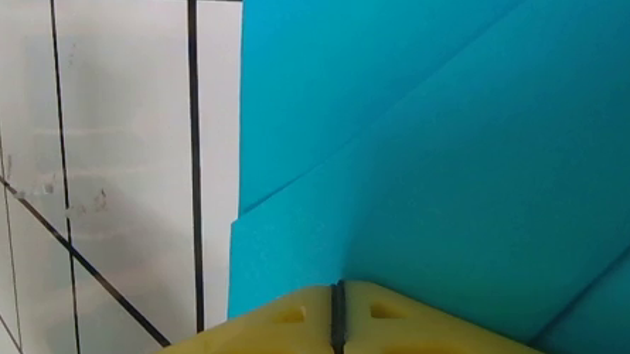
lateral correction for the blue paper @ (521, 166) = Right.
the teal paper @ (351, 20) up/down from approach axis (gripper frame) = 0.047 meters up.
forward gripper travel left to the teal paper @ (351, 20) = 0.011 meters.
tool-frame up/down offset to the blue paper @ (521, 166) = 0.037 meters up.
